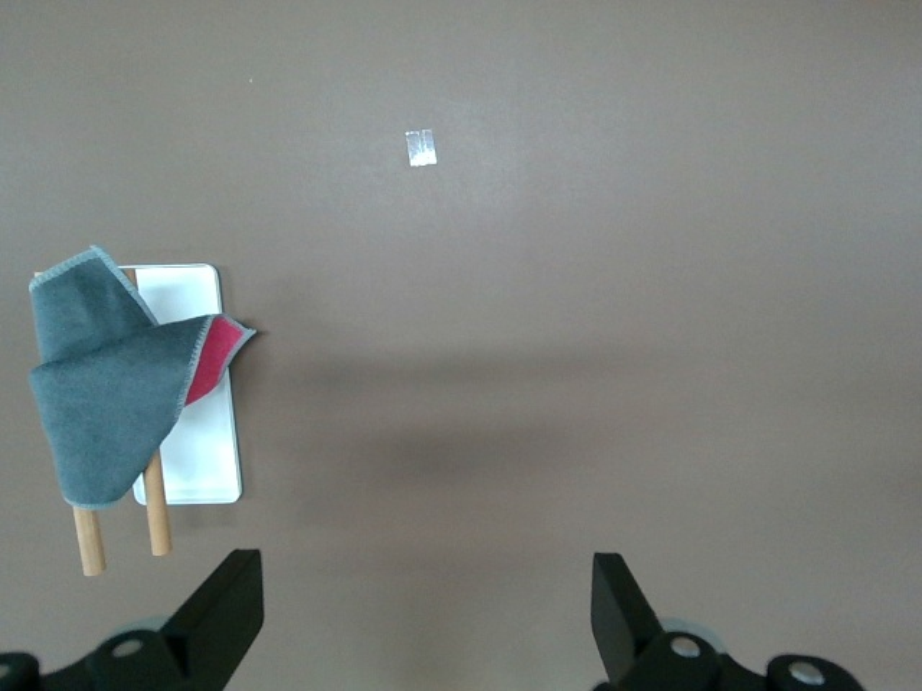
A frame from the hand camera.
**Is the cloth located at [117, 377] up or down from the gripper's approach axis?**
up

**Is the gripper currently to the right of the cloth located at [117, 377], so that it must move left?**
Yes.

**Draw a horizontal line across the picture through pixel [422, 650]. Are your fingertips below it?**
No.

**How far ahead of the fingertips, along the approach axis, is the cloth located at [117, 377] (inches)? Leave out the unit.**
9.5

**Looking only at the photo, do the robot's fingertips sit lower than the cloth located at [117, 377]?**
Yes.

